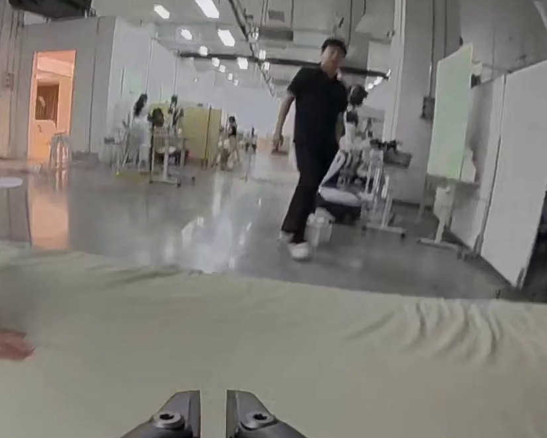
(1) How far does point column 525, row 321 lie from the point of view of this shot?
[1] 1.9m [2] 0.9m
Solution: 2
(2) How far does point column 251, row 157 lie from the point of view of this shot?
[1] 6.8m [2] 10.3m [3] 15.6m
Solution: 1
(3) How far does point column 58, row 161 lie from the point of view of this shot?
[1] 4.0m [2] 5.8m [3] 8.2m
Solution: 2
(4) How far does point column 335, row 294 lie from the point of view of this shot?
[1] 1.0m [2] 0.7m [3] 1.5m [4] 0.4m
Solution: 1
